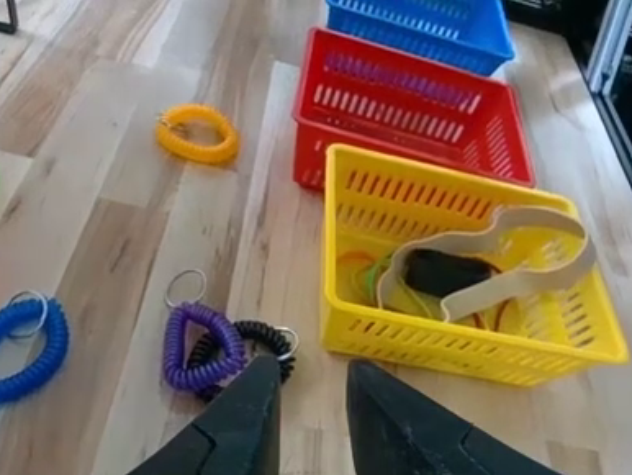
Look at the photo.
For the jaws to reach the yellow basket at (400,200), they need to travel seven centimetres right, zero centimetres up and twenty-two centimetres forward.
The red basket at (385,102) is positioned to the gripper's right.
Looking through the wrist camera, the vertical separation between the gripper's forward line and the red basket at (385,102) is six centimetres up.
